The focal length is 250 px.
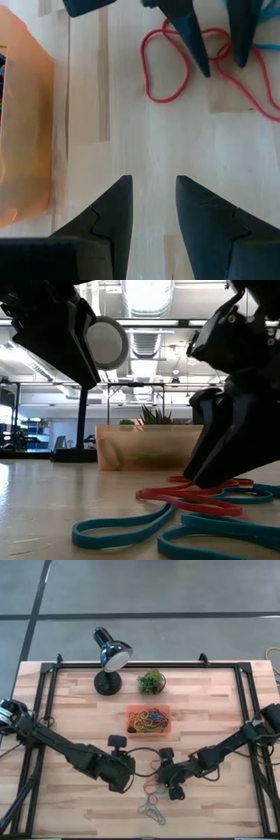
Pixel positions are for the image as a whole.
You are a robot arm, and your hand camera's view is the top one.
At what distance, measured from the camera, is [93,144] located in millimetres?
231

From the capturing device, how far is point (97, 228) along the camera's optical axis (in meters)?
0.061

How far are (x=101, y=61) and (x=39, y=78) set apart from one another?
6.1 cm

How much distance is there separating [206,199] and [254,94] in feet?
0.475

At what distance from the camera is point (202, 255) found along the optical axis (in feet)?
0.253

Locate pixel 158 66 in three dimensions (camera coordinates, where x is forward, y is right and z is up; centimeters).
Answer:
(22.6, 1.7, 6.6)

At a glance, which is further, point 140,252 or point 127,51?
point 127,51

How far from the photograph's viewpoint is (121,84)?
23.4cm

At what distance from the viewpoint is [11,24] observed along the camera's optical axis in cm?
20.4

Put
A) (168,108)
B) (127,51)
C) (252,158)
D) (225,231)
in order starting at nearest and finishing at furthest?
(225,231) → (252,158) → (168,108) → (127,51)

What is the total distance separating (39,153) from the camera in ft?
0.738

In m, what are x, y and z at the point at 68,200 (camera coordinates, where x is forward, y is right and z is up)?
(0.227, -0.065, -0.056)

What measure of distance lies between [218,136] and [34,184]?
6.20 inches

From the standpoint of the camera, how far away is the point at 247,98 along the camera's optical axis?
198 millimetres

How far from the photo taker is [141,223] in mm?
203

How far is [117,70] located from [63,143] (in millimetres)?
87

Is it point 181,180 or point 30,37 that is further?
point 30,37
